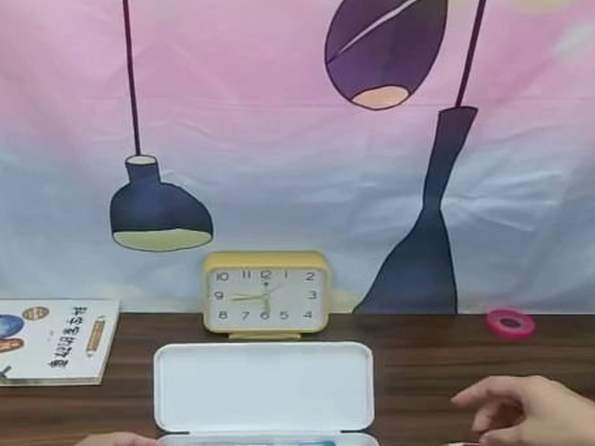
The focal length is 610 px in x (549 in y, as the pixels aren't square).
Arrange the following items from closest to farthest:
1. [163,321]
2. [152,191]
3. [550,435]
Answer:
[550,435] < [152,191] < [163,321]

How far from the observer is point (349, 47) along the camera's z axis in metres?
0.549

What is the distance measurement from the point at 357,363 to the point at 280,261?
176mm

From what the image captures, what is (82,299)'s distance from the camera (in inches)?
29.32

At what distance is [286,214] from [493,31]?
0.851 ft

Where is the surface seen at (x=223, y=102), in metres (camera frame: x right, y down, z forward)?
(-0.068, -0.118, 0.572)

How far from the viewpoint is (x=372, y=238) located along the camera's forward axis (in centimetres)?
69.8

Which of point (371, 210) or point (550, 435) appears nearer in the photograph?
point (550, 435)

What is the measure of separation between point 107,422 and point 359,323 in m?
0.333

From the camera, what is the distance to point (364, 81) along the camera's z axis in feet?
1.888

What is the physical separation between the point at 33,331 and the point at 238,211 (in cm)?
28.9

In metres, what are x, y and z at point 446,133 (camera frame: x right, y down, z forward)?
(0.138, -0.091, 0.627)

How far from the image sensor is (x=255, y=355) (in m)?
0.558

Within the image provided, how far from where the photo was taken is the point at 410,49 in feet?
1.867

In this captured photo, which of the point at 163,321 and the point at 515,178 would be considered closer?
the point at 515,178

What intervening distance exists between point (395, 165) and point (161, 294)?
1.065ft

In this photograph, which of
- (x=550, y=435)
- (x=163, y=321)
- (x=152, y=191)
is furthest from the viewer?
(x=163, y=321)

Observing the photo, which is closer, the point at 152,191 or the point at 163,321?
the point at 152,191

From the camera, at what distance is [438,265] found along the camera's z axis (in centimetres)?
72.8

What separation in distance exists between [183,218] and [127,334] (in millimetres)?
183

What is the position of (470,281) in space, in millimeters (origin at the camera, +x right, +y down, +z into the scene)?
(200, 78, 746)

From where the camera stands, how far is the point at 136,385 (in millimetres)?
619

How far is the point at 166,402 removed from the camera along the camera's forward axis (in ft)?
1.762
